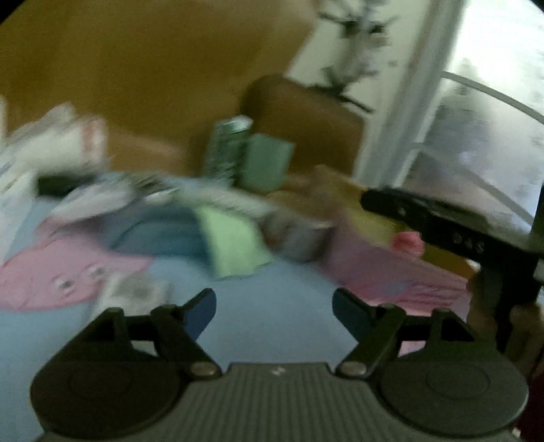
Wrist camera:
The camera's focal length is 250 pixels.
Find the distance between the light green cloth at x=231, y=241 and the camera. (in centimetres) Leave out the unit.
23.5
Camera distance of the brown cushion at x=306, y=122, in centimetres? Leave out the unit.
50.4
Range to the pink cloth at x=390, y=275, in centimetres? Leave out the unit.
26.4
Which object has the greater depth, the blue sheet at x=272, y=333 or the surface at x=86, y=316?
blue sheet at x=272, y=333
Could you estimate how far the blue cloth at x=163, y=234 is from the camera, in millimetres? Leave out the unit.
215
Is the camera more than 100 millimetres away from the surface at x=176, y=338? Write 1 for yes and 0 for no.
0
